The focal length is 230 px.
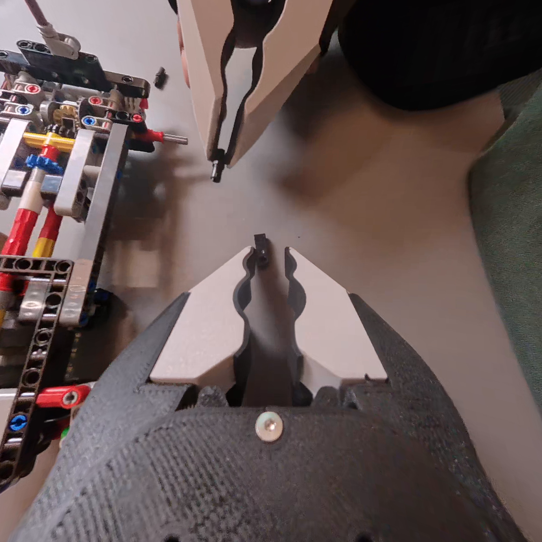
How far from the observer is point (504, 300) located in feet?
0.483

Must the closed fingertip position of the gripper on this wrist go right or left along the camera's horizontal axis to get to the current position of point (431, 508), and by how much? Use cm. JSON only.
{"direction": "right", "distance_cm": 2.8}

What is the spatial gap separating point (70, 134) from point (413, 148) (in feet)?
0.761

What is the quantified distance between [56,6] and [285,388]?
381 millimetres

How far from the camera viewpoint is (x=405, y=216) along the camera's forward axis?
0.163m

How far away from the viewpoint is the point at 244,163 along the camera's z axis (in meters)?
0.174

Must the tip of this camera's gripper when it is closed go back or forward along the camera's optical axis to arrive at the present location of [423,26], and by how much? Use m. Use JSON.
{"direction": "forward", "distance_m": 0.023}

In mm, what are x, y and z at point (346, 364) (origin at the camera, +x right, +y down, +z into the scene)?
(23, 28, 68)

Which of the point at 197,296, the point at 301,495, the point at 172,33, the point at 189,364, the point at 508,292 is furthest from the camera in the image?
the point at 172,33

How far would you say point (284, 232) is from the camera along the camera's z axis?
16.2cm

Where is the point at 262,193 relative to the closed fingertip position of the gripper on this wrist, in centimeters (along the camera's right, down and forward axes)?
(-0.6, -4.3, 1.5)

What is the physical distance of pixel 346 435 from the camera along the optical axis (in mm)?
49

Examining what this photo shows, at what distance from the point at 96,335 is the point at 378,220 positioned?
20.5 centimetres

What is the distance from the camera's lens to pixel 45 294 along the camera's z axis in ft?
0.339

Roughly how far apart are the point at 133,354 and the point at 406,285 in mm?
158

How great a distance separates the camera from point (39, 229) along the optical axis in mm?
161

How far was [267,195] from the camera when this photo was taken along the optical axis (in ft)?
0.550

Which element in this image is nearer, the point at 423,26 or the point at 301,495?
the point at 301,495

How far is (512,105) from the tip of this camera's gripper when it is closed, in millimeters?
231

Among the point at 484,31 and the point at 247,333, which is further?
the point at 484,31

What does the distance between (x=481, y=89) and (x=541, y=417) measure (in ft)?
0.771

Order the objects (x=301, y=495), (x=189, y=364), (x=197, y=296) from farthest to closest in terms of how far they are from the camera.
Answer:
(x=197, y=296), (x=189, y=364), (x=301, y=495)

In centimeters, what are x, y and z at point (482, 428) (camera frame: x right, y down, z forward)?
(12.4, 9.2, 13.3)

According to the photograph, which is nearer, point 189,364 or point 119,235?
point 189,364

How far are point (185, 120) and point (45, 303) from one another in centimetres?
16.0

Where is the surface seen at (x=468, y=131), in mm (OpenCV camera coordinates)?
(155, -109, 179)

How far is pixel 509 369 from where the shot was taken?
140 mm
